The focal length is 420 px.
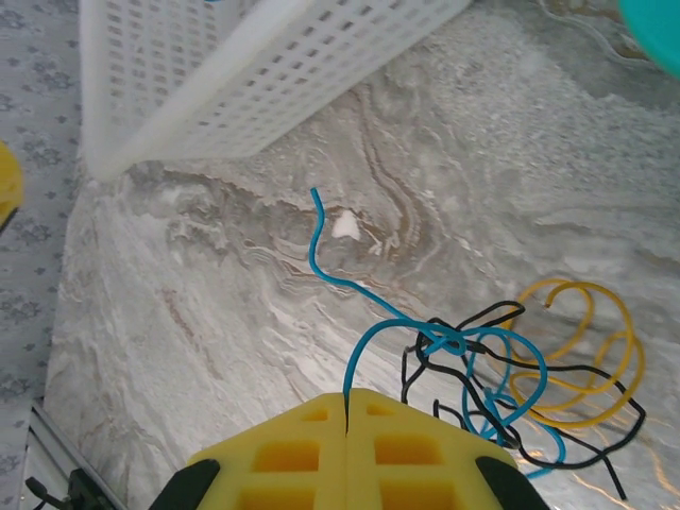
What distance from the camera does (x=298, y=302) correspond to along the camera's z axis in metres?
0.274

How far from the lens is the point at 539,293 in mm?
179

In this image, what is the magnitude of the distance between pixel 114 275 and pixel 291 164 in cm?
29.9

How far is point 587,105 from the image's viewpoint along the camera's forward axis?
17.3cm

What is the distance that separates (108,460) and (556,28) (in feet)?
1.751

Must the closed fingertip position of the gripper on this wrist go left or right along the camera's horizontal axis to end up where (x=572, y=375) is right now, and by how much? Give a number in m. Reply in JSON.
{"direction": "right", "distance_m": 0.093}

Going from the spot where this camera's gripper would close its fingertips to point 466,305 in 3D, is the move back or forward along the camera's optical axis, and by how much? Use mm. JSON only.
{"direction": "forward", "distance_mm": 106}

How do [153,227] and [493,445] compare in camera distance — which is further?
[153,227]

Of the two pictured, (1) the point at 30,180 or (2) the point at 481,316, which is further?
(1) the point at 30,180

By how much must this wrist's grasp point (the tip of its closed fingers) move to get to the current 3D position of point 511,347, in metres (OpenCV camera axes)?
(0.075, 0.006, 0.091)

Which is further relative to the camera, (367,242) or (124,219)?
(124,219)

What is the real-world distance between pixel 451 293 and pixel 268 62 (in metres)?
0.139

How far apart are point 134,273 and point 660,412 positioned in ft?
1.454

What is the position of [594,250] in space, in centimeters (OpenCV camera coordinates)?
(10.2, -0.2, 16.6)

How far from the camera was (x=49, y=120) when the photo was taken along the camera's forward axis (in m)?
0.611

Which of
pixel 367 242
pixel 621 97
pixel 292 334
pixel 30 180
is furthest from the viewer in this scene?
pixel 30 180

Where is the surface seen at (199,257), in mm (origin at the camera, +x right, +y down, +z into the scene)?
(-122, 2, 356)

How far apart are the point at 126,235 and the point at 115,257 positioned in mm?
35

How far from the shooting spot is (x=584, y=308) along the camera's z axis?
0.167 metres

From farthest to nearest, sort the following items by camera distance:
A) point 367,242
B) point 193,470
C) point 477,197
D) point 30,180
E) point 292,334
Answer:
point 30,180 → point 292,334 → point 367,242 → point 477,197 → point 193,470

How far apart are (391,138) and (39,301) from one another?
25.02 inches

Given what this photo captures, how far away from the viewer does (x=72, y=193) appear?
0.589 m

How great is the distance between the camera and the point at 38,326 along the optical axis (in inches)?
24.61

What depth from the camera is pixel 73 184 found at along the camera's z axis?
0.589 metres

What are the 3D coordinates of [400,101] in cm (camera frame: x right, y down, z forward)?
(3.3, -8.8, 23.5)

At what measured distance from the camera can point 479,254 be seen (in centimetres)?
19.7

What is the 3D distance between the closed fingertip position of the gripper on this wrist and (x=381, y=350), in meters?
0.138
